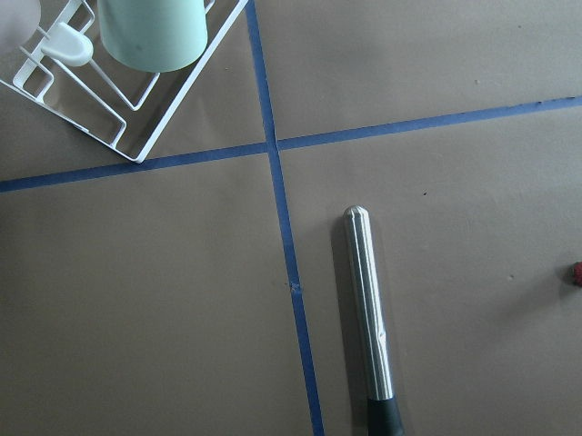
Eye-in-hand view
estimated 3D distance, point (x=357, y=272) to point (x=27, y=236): 12 inches
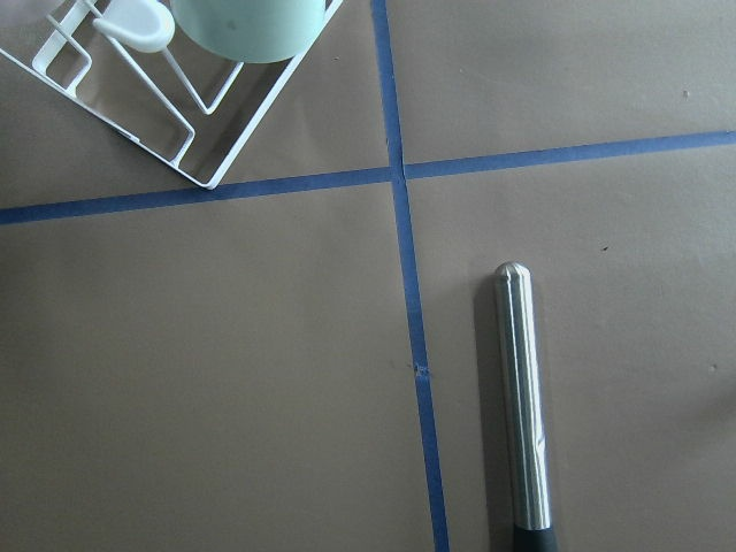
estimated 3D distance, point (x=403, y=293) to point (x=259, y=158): 5 inches
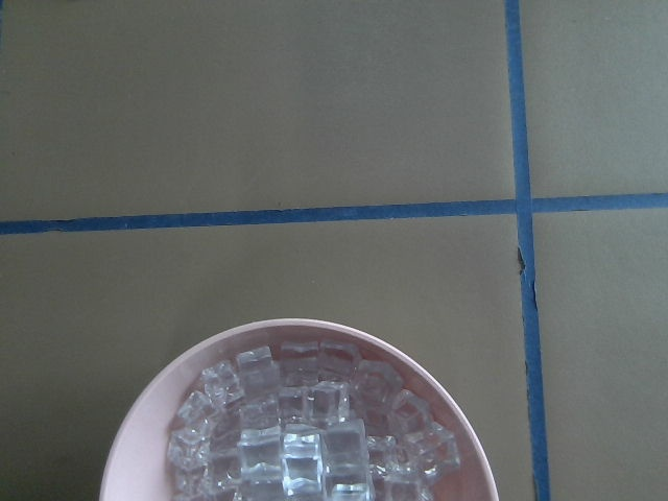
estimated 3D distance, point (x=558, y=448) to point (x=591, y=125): 9 inches
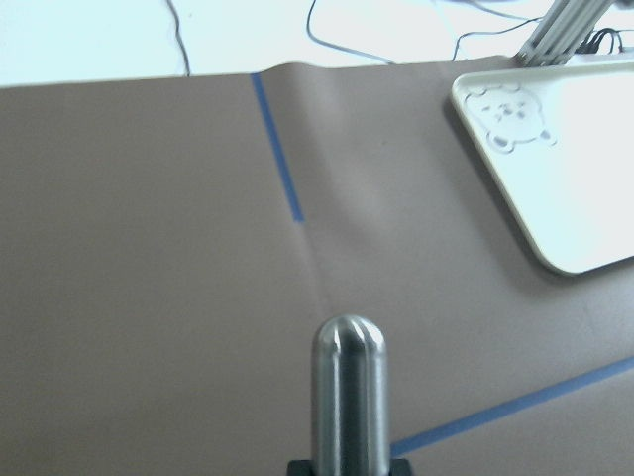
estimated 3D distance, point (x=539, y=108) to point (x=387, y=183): 10 inches
